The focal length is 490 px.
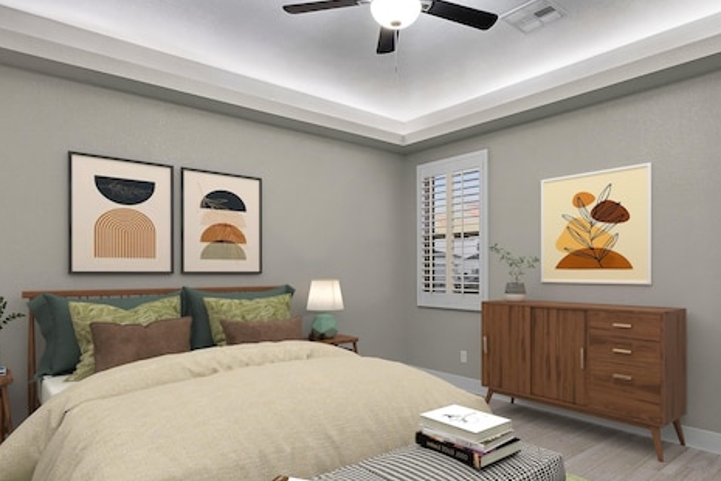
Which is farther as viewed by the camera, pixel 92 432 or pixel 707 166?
pixel 707 166

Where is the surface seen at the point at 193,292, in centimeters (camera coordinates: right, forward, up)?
(-121, 369, -39)

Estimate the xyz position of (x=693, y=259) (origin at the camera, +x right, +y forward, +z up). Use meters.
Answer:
(2.24, 3.06, -0.13)

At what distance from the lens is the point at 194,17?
10.8ft

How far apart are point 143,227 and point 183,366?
165 centimetres

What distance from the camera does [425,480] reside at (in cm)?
153

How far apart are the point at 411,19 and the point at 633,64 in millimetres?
1745

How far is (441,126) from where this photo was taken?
457 cm

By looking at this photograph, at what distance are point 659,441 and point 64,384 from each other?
11.6ft

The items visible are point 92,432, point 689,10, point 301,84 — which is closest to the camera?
point 92,432

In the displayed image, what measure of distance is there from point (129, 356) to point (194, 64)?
217 centimetres

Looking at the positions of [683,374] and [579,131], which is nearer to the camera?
[683,374]

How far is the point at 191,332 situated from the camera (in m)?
3.56

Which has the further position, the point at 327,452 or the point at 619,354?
the point at 619,354

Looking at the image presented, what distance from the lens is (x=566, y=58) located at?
3.62 meters

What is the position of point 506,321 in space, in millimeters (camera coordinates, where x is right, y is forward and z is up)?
(1161, 3732, -646)

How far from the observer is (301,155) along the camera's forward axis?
462cm

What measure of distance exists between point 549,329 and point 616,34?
2.10m

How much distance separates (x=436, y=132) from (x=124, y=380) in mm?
3395

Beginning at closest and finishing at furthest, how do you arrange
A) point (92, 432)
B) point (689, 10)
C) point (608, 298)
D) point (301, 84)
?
point (92, 432), point (689, 10), point (608, 298), point (301, 84)

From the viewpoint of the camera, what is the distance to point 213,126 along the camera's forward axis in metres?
4.14

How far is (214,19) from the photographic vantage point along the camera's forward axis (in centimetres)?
330

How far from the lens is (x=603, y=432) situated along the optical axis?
3.35m
